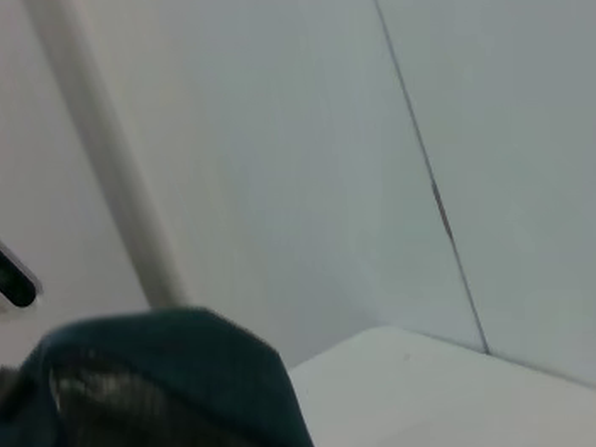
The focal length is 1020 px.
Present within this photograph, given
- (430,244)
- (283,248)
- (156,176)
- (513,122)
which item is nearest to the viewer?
(513,122)

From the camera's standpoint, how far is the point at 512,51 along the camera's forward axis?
613 millimetres

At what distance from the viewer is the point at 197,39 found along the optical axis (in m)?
0.972

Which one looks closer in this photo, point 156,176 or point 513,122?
point 513,122

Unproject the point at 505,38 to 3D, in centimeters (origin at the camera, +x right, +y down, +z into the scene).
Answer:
(12.5, -11.2, 61.2)

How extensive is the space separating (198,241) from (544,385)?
0.576 m

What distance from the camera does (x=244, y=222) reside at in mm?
1076

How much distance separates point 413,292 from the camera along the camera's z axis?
0.844 m

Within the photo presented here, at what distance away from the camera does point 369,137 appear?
788 millimetres

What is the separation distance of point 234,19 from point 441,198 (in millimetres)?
264

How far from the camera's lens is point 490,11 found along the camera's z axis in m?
0.613

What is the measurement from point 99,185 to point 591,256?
867 mm

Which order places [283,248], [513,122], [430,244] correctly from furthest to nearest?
1. [283,248]
2. [430,244]
3. [513,122]

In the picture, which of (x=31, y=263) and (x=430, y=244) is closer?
(x=430, y=244)

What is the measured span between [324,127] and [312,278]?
0.204 m

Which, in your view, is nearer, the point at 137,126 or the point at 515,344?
the point at 515,344

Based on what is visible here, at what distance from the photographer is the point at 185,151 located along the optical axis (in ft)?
3.692

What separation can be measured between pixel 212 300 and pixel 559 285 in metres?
0.660

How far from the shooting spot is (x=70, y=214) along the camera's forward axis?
1.386m

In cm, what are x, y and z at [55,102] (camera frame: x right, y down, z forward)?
(-30.5, -15.3, 133.8)

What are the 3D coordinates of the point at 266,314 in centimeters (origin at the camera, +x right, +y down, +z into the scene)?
(-3.4, 10.0, 113.9)

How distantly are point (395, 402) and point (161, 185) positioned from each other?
20.82 inches

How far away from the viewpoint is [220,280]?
121.8cm
